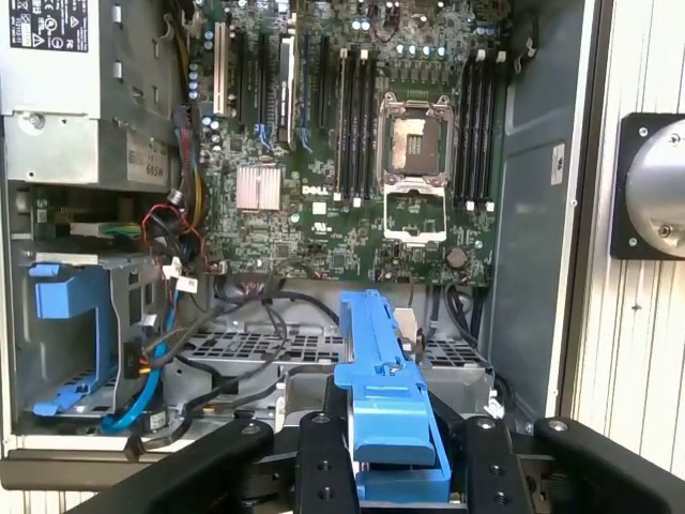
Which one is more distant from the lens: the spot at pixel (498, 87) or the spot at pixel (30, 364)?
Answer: The spot at pixel (498, 87)
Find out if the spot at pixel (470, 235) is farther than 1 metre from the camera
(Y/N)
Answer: N
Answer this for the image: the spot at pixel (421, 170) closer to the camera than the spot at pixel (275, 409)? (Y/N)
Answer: N
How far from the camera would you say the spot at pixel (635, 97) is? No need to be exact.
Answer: Approx. 0.47 metres
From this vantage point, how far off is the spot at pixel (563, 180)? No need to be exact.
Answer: Approx. 0.33 metres
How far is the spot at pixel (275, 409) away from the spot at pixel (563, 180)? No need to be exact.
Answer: Approx. 0.29 metres
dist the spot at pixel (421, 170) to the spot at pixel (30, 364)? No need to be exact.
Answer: Approx. 0.39 metres
